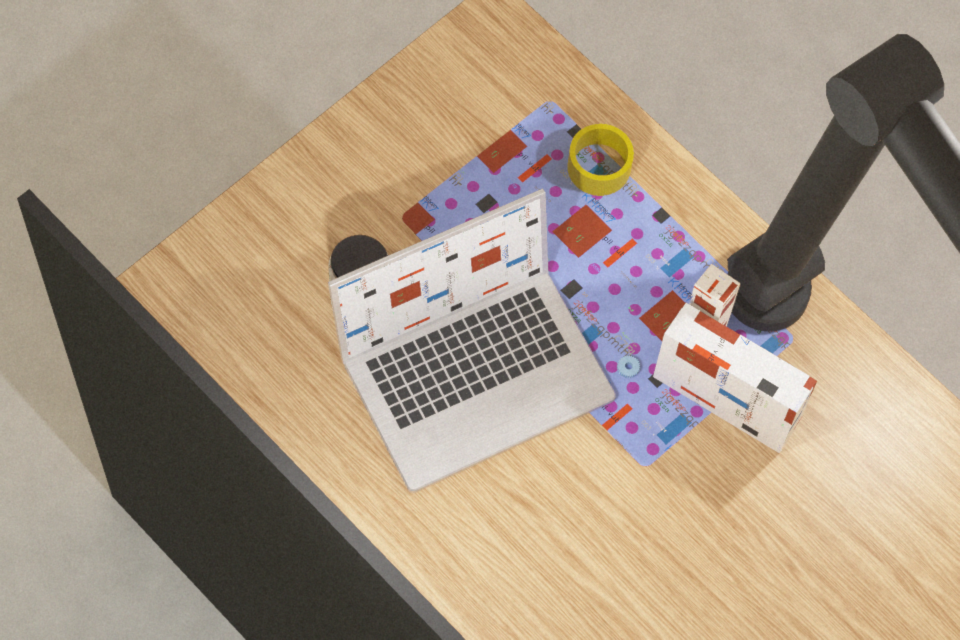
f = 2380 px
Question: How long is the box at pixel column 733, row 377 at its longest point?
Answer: Approx. 0.21 m.

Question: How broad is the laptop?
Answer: Approx. 0.32 m.

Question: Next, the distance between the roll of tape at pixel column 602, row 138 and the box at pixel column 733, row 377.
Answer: Approx. 0.47 m.

